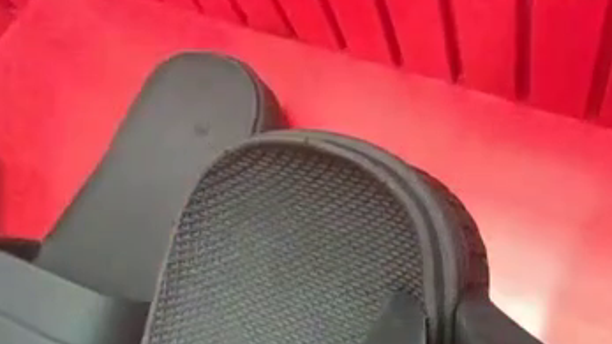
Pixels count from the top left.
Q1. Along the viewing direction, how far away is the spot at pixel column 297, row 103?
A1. 29.8 cm

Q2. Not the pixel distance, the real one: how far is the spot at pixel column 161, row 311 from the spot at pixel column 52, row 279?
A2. 9.4 cm

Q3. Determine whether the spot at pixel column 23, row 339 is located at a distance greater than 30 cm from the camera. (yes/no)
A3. No

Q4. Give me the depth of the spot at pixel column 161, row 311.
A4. 14.9 cm

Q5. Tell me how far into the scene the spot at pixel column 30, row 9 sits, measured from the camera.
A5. 39.9 cm

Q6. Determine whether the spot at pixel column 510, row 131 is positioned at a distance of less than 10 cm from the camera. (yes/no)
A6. No

